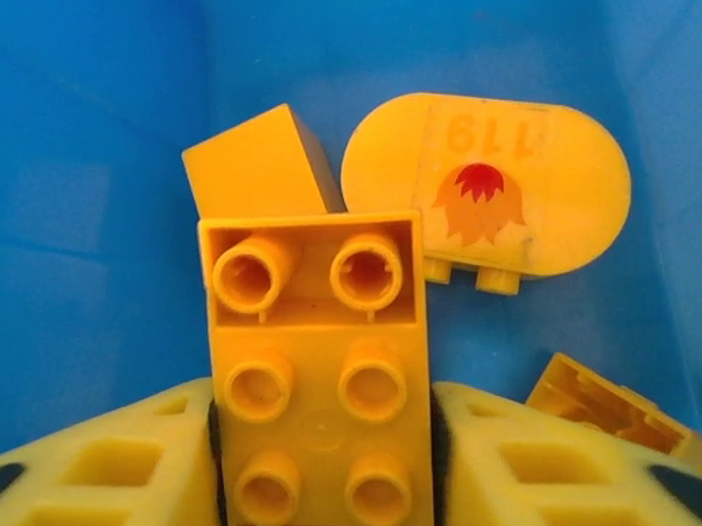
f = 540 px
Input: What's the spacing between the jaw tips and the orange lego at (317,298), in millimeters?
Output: My estimate: 26 mm.
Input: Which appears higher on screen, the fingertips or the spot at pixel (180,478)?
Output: In the image, the fingertips appear higher than the spot at pixel (180,478).
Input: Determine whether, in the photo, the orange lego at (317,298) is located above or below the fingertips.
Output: In the photo, the orange lego at (317,298) is above the fingertips.
